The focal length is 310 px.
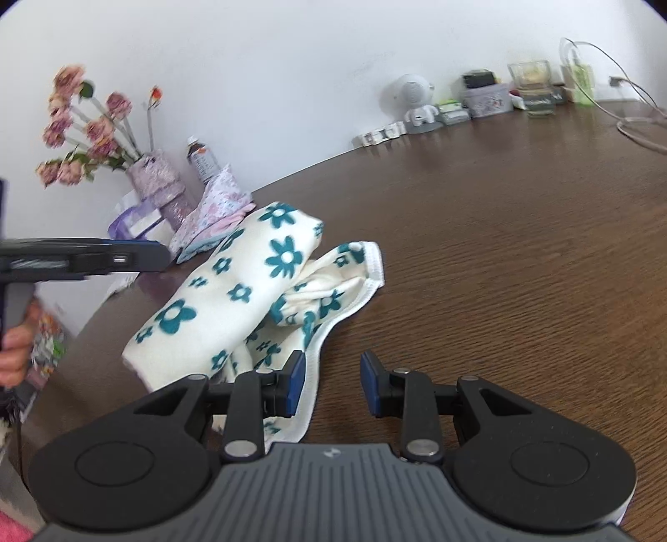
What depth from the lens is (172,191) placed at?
2.360 ft

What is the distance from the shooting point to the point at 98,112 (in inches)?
21.69

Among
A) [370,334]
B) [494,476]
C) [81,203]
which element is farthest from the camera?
[81,203]

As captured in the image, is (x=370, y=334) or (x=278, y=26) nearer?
(x=370, y=334)

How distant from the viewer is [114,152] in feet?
2.05

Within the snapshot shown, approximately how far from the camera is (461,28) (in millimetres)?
483

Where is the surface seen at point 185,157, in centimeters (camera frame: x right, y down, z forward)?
(-40.4, -34.1, 73.4)

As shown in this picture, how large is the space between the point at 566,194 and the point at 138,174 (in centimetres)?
86.5

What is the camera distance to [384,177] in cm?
44.0

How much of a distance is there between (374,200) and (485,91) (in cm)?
42.8

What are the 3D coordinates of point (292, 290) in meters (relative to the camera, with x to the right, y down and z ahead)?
(-0.028, 0.005, 0.208)

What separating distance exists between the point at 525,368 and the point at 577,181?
23.1 cm

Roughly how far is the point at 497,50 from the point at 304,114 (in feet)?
1.64

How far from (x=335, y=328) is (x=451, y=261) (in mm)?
100

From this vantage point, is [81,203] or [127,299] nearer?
[127,299]

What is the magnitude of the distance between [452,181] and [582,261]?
203 millimetres

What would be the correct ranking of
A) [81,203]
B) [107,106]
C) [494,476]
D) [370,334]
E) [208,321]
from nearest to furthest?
[494,476] → [208,321] → [370,334] → [107,106] → [81,203]

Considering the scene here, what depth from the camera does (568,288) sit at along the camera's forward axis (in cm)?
15.2

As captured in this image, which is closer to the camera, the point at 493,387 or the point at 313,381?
the point at 493,387

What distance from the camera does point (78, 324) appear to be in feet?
4.42

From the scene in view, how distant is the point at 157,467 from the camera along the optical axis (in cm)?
4.4

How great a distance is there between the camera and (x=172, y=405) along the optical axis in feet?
0.24

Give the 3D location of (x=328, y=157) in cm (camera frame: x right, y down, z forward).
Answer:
(-1.2, -30.4, 71.9)
